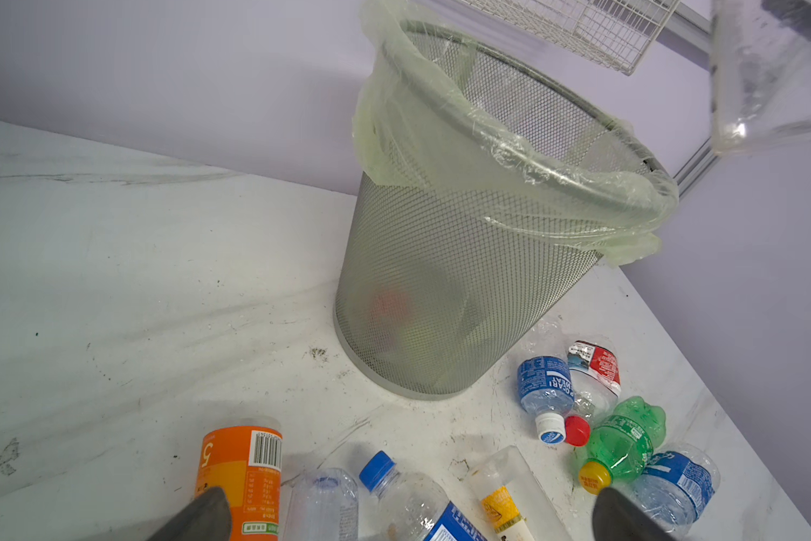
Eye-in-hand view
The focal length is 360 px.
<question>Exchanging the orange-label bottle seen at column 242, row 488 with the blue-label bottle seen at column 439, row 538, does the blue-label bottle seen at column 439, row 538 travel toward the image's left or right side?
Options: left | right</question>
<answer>left</answer>
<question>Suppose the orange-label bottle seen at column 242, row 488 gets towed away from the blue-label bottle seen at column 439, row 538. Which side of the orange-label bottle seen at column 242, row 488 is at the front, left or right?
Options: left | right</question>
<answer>left</answer>
